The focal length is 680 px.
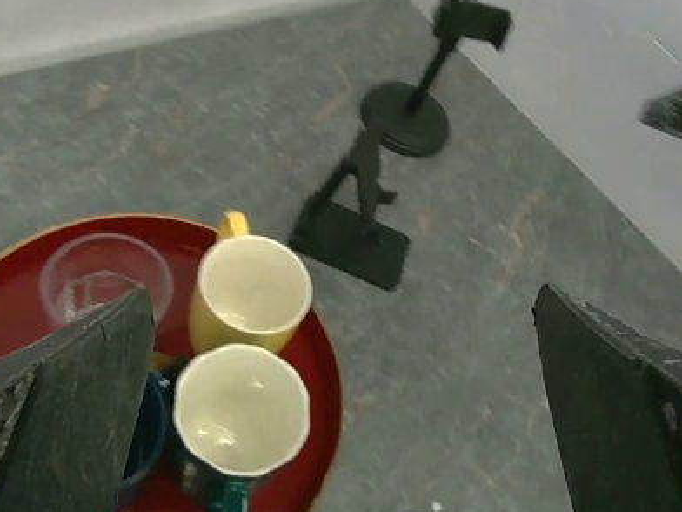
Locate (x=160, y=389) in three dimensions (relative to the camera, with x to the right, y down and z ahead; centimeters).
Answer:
(-11.3, 8.3, 43.4)

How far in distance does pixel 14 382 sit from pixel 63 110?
62.4 centimetres

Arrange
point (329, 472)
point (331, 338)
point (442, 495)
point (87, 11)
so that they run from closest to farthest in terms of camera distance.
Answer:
point (329, 472), point (442, 495), point (331, 338), point (87, 11)

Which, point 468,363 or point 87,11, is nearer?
point 468,363

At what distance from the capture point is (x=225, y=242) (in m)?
0.498

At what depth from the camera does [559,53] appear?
34.46 inches

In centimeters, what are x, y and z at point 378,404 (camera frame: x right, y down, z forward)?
(3.2, 12.6, 58.7)

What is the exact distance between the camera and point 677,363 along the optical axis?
9.8cm

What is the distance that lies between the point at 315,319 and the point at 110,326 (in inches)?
18.24

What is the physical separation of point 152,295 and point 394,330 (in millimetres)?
238

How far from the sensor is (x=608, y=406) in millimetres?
105

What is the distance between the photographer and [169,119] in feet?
2.266

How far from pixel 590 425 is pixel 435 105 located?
2.440 feet

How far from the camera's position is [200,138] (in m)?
0.690

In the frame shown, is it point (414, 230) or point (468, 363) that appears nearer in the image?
point (468, 363)

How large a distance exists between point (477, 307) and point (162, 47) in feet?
1.446

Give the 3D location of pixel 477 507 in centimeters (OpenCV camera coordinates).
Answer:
(11.1, 20.4, 56.4)

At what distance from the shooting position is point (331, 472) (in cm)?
54.0

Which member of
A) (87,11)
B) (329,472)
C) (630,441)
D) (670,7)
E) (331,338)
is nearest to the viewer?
(630,441)

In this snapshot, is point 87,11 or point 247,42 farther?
point 247,42

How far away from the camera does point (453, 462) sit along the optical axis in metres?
0.578

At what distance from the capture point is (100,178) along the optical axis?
623 millimetres

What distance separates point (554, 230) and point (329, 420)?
0.383 metres
